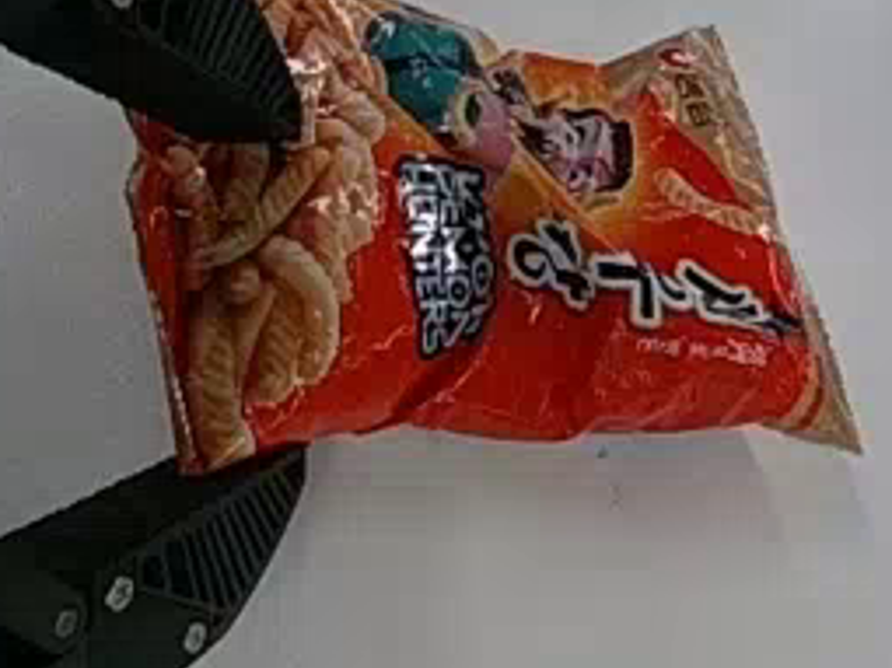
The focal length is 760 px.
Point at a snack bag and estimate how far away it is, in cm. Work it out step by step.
Position in the image: (494, 264)
Opposite edges: (135, 223), (771, 202)
Apparent span = sqrt((771 - 135)^2 + (223 - 202)^2) = 636 px
Real span: about 17.3 cm
Distance from the camera = focal length * real span / apparent span = 760 * 17.3 / 636 = 20.7 cm
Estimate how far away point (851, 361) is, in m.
0.291
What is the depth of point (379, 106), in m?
0.189
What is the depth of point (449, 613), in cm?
19.6
